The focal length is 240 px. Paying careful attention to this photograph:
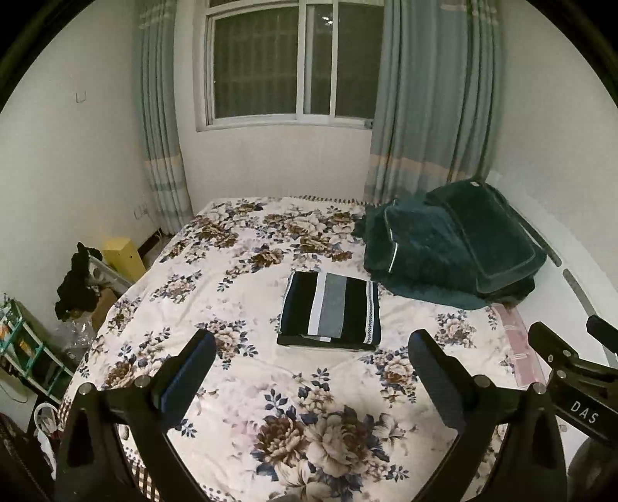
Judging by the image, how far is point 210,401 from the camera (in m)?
0.519

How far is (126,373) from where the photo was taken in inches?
20.91

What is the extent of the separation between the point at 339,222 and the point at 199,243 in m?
0.751

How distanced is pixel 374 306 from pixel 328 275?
0.192 m

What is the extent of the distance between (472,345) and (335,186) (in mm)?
1366

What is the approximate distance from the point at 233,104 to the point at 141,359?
1874 millimetres

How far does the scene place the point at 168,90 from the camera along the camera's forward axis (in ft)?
4.046

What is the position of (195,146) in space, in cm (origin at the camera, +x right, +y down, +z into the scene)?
(-92.6, -96.9, 160.0)

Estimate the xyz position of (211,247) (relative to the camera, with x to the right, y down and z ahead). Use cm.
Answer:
(-47.4, -8.6, 107.8)

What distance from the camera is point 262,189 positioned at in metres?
1.762

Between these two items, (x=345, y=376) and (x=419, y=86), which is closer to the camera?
(x=345, y=376)

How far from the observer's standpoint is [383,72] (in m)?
1.027

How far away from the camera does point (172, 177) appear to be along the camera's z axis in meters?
1.651

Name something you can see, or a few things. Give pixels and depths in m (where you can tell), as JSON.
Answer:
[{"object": "window", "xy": [293, 62]}, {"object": "yellow box", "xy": [121, 256], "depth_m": 1.304}, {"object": "floral bedspread", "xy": [240, 301], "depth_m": 0.813}, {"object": "folded striped garment", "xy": [330, 311], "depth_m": 0.713}]

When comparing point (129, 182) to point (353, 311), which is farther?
point (129, 182)

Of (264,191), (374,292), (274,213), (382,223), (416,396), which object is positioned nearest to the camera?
(416,396)

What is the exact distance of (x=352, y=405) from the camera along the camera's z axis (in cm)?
58.1

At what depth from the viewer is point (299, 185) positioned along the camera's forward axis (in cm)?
169.4
